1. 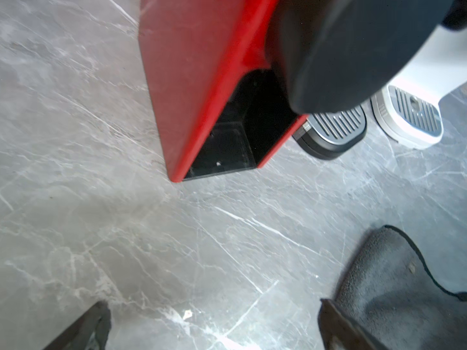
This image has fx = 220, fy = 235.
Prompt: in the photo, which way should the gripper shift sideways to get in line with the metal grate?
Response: right

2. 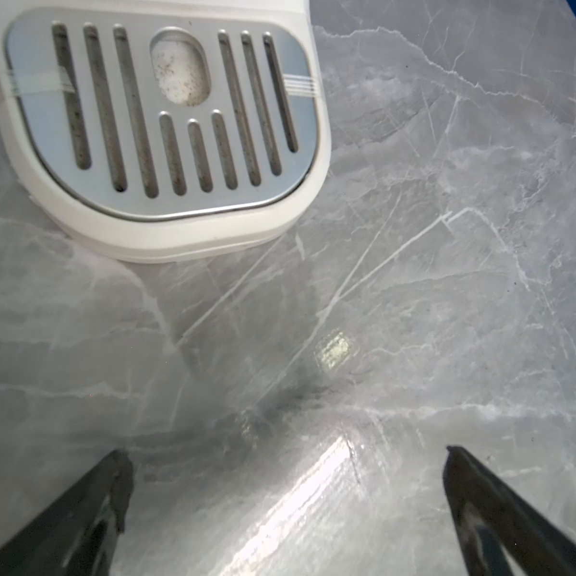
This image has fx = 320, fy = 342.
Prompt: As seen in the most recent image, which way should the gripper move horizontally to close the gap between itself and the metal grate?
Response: left

